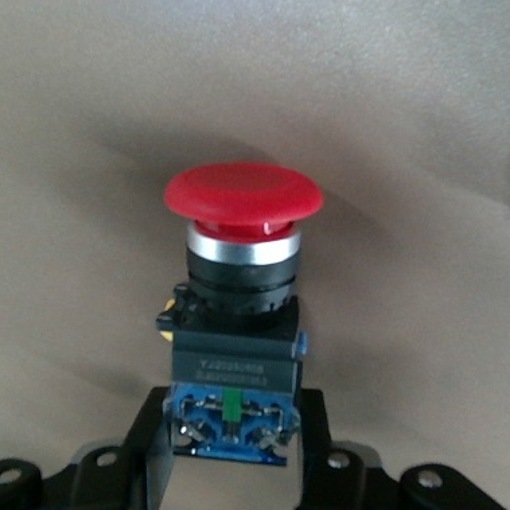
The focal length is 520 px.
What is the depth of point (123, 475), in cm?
11.2
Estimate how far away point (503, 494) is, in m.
0.175
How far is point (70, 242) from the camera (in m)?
0.158
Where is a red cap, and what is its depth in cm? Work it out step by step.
Position in the image: (242, 195)
Endpoints: (166, 202), (322, 202)
Size in pixels = 322 - 166 = 156 px
Real size: about 3.8 cm
Depth = focal length * real size / size in pixels = 520 * 3.8 / 156 = 12.7 cm
